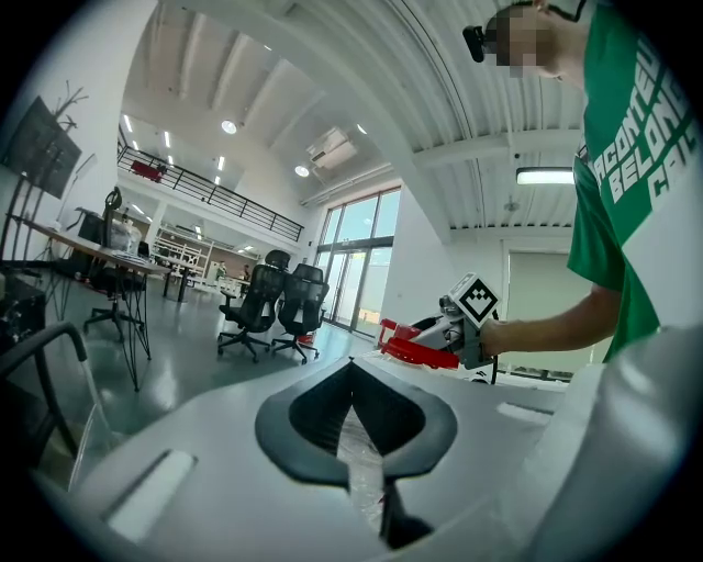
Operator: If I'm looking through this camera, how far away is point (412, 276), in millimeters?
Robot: Approximately 3407 millimeters
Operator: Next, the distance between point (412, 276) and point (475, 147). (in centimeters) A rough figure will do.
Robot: Approximately 259 centimeters
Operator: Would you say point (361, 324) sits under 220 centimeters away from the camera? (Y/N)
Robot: N
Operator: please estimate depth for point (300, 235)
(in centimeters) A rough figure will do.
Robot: Approximately 728 centimeters
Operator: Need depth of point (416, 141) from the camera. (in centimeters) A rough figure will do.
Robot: Approximately 142 centimeters
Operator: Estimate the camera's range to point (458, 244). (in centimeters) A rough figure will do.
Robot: Approximately 288 centimeters
